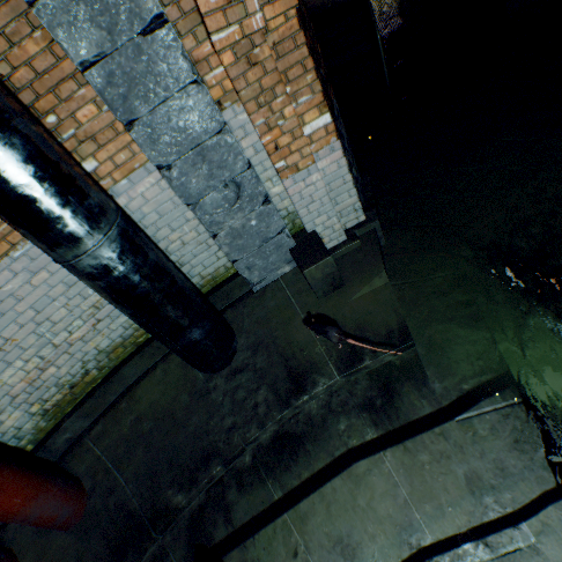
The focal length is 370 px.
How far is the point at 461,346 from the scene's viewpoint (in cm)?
332

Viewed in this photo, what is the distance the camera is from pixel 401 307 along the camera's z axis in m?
3.79

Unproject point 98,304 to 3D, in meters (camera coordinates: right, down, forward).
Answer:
(-1.77, 0.24, 3.60)

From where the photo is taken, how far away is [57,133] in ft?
9.29

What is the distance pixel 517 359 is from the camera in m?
3.19

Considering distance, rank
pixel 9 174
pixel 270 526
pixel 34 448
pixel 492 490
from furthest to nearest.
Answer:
pixel 34 448 → pixel 270 526 → pixel 492 490 → pixel 9 174

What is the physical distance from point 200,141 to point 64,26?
1.04 m

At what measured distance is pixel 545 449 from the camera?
258 cm

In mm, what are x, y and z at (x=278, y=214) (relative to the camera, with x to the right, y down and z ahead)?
(-26, -632, 3674)

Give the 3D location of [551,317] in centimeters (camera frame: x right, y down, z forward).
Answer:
(243, 34, 330)

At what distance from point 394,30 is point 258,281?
766 centimetres

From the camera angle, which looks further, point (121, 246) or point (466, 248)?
point (466, 248)

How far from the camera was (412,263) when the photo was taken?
414 centimetres

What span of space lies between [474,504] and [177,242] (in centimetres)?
330

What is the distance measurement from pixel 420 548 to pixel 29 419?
3.72 meters

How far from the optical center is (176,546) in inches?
124

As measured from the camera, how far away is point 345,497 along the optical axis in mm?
2850

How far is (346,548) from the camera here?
2622 millimetres

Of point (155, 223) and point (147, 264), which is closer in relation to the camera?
point (147, 264)

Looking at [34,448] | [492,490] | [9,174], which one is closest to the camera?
[9,174]

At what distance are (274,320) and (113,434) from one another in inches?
82.8

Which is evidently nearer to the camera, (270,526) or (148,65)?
(148,65)

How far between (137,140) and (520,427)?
3633 mm
